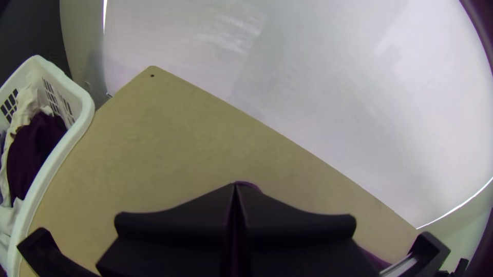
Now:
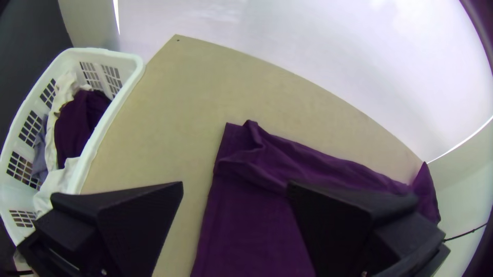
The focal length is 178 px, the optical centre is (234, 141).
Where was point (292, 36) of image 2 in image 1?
[314, 94]
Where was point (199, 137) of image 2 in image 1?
hidden
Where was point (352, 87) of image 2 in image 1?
[369, 165]
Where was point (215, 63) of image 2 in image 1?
[196, 128]
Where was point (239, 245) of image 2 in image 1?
out of view
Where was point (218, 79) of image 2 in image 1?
[194, 162]
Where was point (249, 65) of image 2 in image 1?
[248, 139]
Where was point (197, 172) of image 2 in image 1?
out of view
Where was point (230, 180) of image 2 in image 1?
out of view
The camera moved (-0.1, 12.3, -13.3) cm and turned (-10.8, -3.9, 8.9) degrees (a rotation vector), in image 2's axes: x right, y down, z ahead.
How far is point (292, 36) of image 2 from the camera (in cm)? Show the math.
In image 1: (314, 94)
Lens distortion: too large to triangulate
Depth by eye ≈ 43.7 cm
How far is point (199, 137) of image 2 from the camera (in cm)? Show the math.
In image 1: hidden, so can't triangulate
Depth by eye ≈ 29.7 cm
